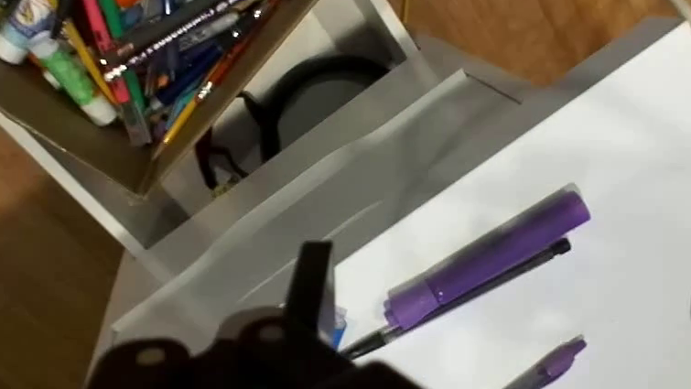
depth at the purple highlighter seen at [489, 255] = 352 mm
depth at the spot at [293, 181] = 555 mm
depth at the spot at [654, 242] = 374 mm
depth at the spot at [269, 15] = 539 mm
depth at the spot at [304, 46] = 706 mm
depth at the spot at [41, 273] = 1105 mm
